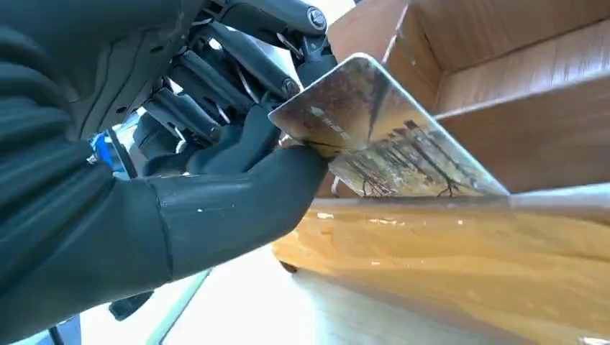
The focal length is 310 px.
Between point (471, 205) and point (452, 198), what's the distance, in inches? Answer in JSON. -> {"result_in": 0.3}
Is the gap between the camera and point (452, 198) smaller than 7 in? Answer in JSON. -> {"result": true}
I need the depth offset of point (388, 31) relative to point (471, 205), please. Use inches. Answer in JSON. -> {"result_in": 5.6}
Give me the depth of point (346, 203). Use inches. Answer in JSON. -> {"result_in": 4.9}
Could you estimate how far point (416, 203) is from the camera, in inches? Answer in JSON. -> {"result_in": 3.8}
How far apart are point (346, 203) and point (388, 31) in real space, point to point, in inches? Answer in JSON. -> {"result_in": 6.2}
